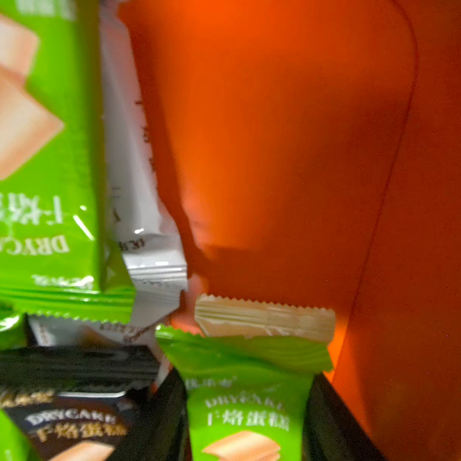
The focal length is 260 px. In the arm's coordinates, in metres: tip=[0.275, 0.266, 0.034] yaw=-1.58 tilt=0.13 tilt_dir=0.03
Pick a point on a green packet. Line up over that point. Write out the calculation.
Green packet: pixel (247, 378)
Where the gripper would land: (246, 377)
Error right in the picture ≈ 0.000 m
Error up in the picture ≈ 0.017 m
Picture right, in the arm's axes = (cos(yaw), sin(yaw)) = (cos(-1.58), sin(-1.58)) = (-0.009, -1.000)
Picture up, in the arm's axes = (-sin(yaw), cos(yaw)) = (1.000, -0.009)
Move = error right · picture right + error up · picture up = 0.000 · (-0.009, -1.000) + 0.017 · (1.000, -0.009) = (0.017, 0.000) m
Target = tip + move = (0.275, 0.266) + (0.017, 0.000) = (0.292, 0.266) m
Distance to move = √(0.017² + 0.000²) = 0.017 m
Already lined up (within 0.02 m)? 0.017 < 0.02, so yes
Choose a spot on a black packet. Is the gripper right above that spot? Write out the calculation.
Black packet: pixel (73, 394)
Where the gripper would land: (246, 377)
Error right in the picture ≈ -0.052 m
Error up in the picture ≈ 0.011 m, after correcting for the viewing angle (in raw pixels, the point is below the landing spot)
Picture right, in the arm's axes = (cos(yaw), sin(yaw)) = (cos(-1.58), sin(-1.58)) = (-0.009, -1.000)
Picture up, in the arm's axes = (-sin(yaw), cos(yaw)) = (1.000, -0.009)
Move = error right · picture right + error up · picture up = -0.052 · (-0.009, -1.000) + 0.011 · (1.000, -0.009) = (0.011, 0.052) m
Target = tip + move = (0.275, 0.266) + (0.011, 0.052) = (0.286, 0.318) m
Distance to move = √(0.011² + 0.052²) = 0.053 m
Lined up (within 0.02 m)? 0.053 ≥ 0.02, so no
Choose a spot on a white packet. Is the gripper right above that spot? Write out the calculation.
White packet: pixel (147, 234)
Where the gripper would land: (246, 377)
Error right in the picture ≈ -0.032 m
Error up in the picture ≈ 0.051 m
Picture right, in the arm's axes = (cos(yaw), sin(yaw)) = (cos(-1.58), sin(-1.58)) = (-0.009, -1.000)
Picture up, in the arm's axes = (-sin(yaw), cos(yaw)) = (1.000, -0.009)
Move = error right · picture right + error up · picture up = -0.032 · (-0.009, -1.000) + 0.051 · (1.000, -0.009) = (0.051, 0.032) m
Target = tip + move = (0.275, 0.266) + (0.051, 0.032) = (0.326, 0.298) m
Distance to move = √(0.051² + 0.032²) = 0.060 m
Lined up (within 0.02 m)? 0.060 ≥ 0.02, so no
